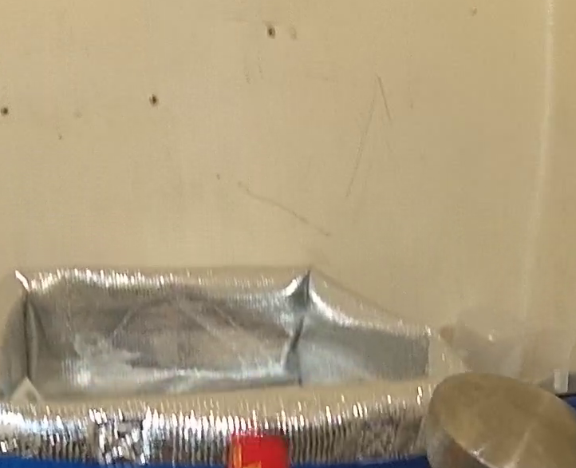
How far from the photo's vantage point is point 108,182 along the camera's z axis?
48.3cm

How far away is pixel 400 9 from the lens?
543 millimetres

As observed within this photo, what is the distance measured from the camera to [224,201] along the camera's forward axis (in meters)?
0.52

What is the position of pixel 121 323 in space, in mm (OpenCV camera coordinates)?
(-133, 69, 461)

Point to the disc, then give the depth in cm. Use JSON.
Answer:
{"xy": [509, 437], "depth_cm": 18.0}

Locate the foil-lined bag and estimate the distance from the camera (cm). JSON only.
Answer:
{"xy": [180, 398], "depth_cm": 26.1}

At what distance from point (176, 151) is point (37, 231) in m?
0.13

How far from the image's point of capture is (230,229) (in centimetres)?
52.9

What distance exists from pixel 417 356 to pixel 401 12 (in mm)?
334

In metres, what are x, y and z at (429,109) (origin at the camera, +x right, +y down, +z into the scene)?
(0.139, -0.127, 0.574)

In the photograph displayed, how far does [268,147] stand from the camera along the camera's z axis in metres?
0.53

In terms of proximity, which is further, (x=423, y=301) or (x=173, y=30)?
(x=423, y=301)

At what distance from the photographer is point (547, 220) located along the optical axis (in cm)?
63.5

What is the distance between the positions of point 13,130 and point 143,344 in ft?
0.69

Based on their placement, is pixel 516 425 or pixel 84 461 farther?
pixel 84 461

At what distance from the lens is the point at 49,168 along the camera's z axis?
0.46m

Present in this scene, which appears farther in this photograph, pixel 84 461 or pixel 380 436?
pixel 380 436

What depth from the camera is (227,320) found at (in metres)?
0.50

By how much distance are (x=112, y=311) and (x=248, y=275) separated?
122 mm
